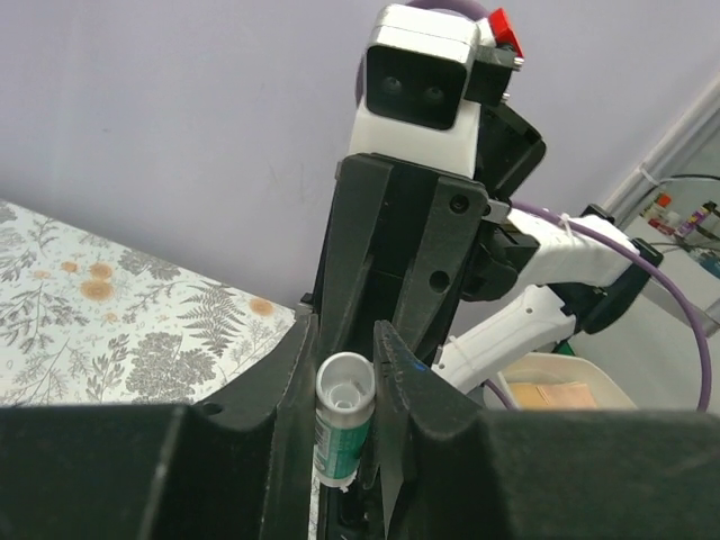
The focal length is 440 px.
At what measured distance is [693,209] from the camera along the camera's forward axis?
8.546 ft

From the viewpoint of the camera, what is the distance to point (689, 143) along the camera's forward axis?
61.9 centimetres

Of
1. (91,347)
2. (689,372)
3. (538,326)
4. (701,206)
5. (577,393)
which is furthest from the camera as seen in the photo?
(701,206)

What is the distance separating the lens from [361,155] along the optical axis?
7.42 inches

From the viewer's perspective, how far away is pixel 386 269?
0.673 feet

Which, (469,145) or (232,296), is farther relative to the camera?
(232,296)

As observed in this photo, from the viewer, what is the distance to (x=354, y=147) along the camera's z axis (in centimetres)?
20.6

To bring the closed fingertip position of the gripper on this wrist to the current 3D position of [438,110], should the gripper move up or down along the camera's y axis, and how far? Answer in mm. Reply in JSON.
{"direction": "up", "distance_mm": 88}

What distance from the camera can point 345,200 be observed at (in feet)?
0.612

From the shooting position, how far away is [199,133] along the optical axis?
62.9 centimetres

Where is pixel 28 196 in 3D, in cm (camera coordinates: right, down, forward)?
(-50.2, -12.1, 67.8)

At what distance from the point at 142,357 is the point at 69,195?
316mm

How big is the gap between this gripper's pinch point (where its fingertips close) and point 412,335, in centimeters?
3.4

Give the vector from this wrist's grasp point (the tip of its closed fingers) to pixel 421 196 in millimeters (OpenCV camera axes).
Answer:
(32, -52, 43)

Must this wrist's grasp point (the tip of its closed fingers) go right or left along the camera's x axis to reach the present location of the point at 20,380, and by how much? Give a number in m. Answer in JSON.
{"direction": "left", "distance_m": 0.346}

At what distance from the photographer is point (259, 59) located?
57.6 cm

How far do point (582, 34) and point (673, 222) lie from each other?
8.831 ft

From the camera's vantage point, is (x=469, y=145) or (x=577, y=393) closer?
(x=469, y=145)

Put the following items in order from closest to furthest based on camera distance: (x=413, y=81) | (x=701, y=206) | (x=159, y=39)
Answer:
(x=413, y=81)
(x=159, y=39)
(x=701, y=206)

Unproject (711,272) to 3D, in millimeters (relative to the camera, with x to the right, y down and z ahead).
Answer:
(1890, -7, 2285)

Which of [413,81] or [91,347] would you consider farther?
[91,347]

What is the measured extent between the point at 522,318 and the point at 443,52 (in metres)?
0.394

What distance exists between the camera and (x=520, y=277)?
1.242 ft

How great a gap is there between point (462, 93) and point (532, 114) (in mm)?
512

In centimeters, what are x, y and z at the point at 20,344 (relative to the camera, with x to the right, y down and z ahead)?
(-37.0, 7.9, 48.9)

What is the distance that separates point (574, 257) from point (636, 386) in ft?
7.476

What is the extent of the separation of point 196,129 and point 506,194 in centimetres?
49.2
